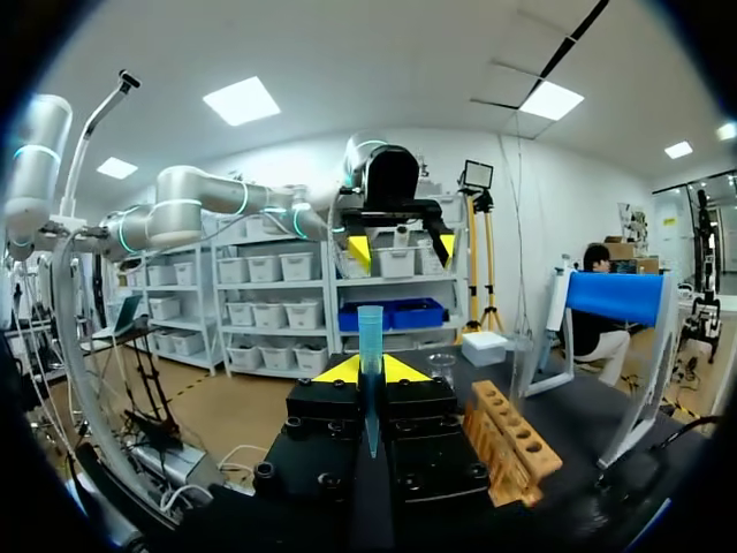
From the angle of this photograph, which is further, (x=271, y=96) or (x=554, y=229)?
(x=554, y=229)

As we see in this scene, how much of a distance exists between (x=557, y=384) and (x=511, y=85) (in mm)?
2396

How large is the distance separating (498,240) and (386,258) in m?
1.39

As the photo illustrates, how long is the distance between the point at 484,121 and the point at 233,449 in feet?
12.19

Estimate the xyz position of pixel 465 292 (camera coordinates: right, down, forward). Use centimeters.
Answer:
(94.0, 23.4, 234.2)

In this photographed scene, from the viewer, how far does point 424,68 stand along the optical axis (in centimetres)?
145.3

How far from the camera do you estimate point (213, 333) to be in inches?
86.78

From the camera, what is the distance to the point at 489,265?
2.01 metres

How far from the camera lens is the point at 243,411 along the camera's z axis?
1453mm

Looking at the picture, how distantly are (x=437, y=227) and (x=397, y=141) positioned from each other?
8.519ft

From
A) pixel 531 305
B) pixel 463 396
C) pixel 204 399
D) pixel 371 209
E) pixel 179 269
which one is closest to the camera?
pixel 371 209

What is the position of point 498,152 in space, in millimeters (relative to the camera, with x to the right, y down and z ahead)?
(1508, -1405, 2418)

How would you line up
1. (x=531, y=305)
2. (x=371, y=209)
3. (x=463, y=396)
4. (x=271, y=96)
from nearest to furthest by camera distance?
1. (x=371, y=209)
2. (x=463, y=396)
3. (x=271, y=96)
4. (x=531, y=305)

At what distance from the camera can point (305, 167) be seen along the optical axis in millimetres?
2515

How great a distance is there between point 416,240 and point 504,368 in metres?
1.56

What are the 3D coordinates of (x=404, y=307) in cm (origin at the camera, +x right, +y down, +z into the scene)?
(28.5, 34.3, 217.1)

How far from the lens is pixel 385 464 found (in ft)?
0.92

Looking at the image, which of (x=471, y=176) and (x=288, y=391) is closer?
(x=471, y=176)

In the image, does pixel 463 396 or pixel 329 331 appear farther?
pixel 329 331

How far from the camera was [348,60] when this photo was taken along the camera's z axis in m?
1.35

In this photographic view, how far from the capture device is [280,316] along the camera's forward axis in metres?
2.03

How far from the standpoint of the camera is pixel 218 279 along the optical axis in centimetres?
204.7

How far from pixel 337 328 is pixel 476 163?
1751mm
